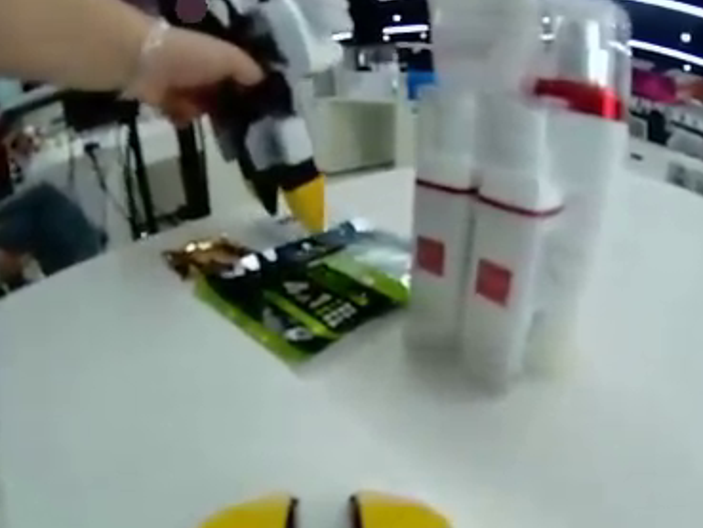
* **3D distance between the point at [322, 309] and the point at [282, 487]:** 0.112 m
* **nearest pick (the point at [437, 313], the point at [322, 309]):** The point at [437, 313]
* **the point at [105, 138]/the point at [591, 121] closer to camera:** The point at [591, 121]
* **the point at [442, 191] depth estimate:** 0.153 m
